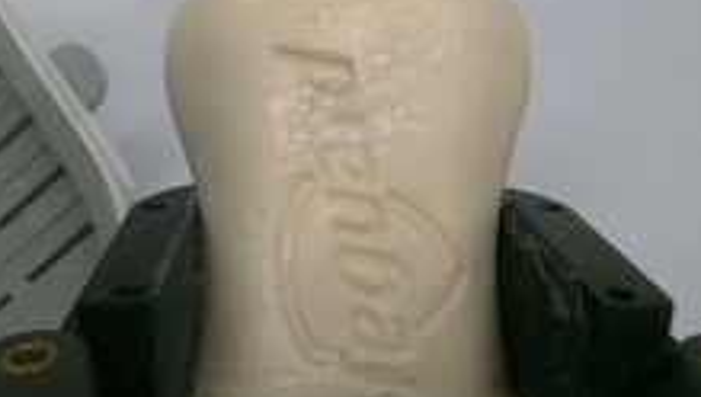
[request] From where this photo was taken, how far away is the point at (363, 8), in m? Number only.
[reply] 0.093
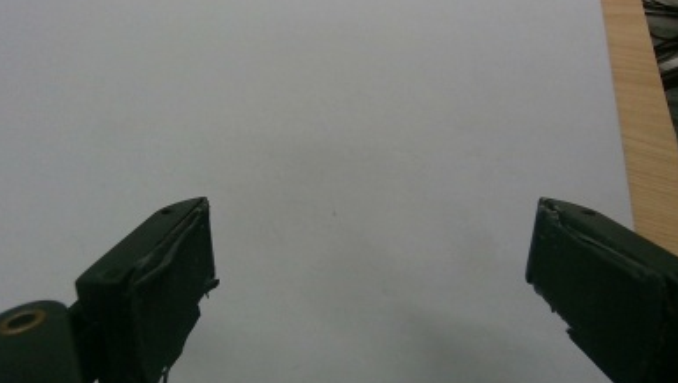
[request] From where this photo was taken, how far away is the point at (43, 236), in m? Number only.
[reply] 0.157
